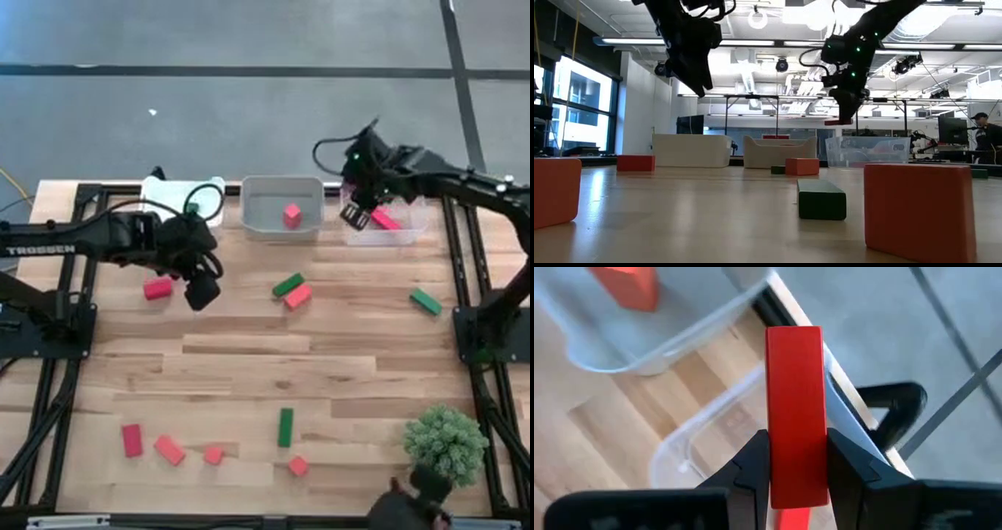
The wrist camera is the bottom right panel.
I'd like the distance from the camera to the red rectangular bar block at (794, 413). Use mm. No need to be exact. Number only.
=> 96
Compute the real length of the red rectangular bar block at (794, 413). Use mm. No need to be exact. Number only.
=> 73
Tell me how wide the red rectangular bar block at (794, 413) is. Use mm. No need to be exact. Number only.
=> 23
